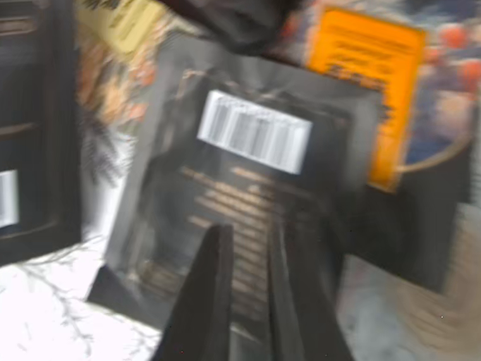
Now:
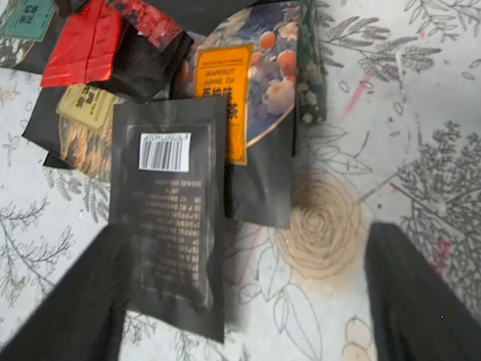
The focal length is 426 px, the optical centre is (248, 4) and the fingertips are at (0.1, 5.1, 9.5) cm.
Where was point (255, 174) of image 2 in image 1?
[408, 210]
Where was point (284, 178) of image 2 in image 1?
[445, 226]
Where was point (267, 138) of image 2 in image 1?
[433, 169]
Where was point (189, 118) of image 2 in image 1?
[309, 100]
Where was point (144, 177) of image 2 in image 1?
[209, 154]
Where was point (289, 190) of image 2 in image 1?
[446, 242]
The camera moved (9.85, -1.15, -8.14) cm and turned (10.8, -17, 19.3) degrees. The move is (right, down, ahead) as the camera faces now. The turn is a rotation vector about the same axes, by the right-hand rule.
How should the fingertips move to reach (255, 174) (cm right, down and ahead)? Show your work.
Same point in image 1: (408, 210)
Lens distortion: small
Corrected for the turn = (408, 210) rotated by (-10.8, 17, -19.3) degrees = (712, 265)
Disparity in x = 712 - 255 = 457 px
Pixels from centre = 712 - 248 = 464 px
Depth = (focal length * move right - pixels from centre * move ahead) / disparity = (426 * 9.85 - 464 * (-8.14)) / 457 = (4196.1 - (-3776.96)) / 457 = 7973.06 / 457 = 17.4 cm
Right of the camera: about 0.3 cm
Down from the camera: about 6.5 cm
From the fingertips = (right, down, depth) - fingertips = (0.3, 6.5, 17.4) - (0.1, 5.1, 9.5) = (0.2, 1.4, 7.9) cm
Between the fingers? no
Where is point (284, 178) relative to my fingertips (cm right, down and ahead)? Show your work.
Same point in image 1: (445, 226)
Lens distortion: small
Corrected for the turn = (445, 226) rotated by (-10.8, 17, -19.3) degrees = (786, 279)
Disparity in x = 786 - 284 = 502 px
Pixels from centre = 786 - 248 = 538 px
Depth = (focal length * move right - pixels from centre * move ahead) / disparity = (426 * 9.85 - 538 * (-8.14)) / 502 = (4196.1 - (-4379.32)) / 502 = 8575.42 / 502 = 17.1 cm
Right of the camera: about 1.4 cm
Down from the camera: about 6.5 cm
From the fingertips = (right, down, depth) - fingertips = (1.4, 6.5, 17.1) - (0.1, 5.1, 9.5) = (1.3, 1.4, 7.6) cm
Between the fingers? no
